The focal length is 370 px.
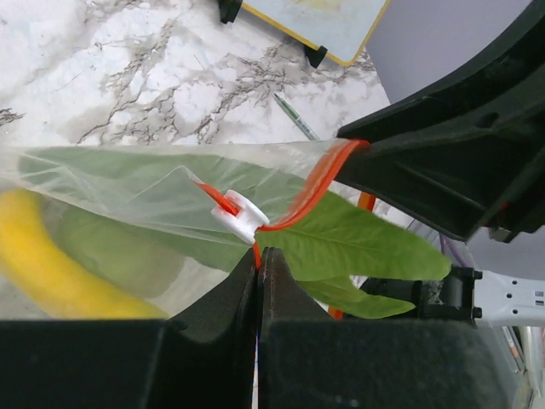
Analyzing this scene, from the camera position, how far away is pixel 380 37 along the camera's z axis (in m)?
0.678

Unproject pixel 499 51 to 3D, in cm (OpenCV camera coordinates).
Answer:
(10.5, -7.1, 16.8)

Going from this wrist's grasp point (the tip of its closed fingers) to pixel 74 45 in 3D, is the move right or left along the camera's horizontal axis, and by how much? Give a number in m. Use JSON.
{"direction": "left", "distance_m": 0.182}

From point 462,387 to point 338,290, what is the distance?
0.177m

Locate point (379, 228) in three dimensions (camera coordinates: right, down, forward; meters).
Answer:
(0.058, 0.013, 0.198)

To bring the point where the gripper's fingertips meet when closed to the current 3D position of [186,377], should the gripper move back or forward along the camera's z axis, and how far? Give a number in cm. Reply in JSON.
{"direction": "back", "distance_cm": 10.8}

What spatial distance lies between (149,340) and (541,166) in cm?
17.1

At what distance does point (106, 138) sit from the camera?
1.164 ft

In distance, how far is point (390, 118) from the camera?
0.198m

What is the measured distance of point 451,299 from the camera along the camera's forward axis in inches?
17.73

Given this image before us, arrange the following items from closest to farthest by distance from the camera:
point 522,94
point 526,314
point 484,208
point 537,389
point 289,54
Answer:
point 522,94, point 484,208, point 526,314, point 289,54, point 537,389

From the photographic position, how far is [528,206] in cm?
16.4

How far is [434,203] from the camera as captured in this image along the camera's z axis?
0.624ft

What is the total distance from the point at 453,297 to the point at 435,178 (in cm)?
33.5

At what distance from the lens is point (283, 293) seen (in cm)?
9.4

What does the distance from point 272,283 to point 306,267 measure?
94 mm

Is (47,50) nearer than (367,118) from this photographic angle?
No

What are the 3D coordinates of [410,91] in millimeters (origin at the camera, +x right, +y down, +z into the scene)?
(261, -213, 690)

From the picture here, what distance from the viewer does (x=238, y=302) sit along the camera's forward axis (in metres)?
0.088

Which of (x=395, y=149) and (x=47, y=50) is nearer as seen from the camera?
(x=395, y=149)

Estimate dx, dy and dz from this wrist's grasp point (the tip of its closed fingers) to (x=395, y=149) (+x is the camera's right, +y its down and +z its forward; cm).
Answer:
(6.3, -4.7, 2.6)

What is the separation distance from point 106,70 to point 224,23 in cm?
17.2

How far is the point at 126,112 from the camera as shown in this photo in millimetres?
371

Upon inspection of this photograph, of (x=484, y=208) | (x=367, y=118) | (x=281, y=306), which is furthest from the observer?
(x=367, y=118)

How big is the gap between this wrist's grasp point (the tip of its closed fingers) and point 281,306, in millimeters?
64

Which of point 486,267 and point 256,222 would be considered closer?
point 256,222

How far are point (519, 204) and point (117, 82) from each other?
1.176 ft
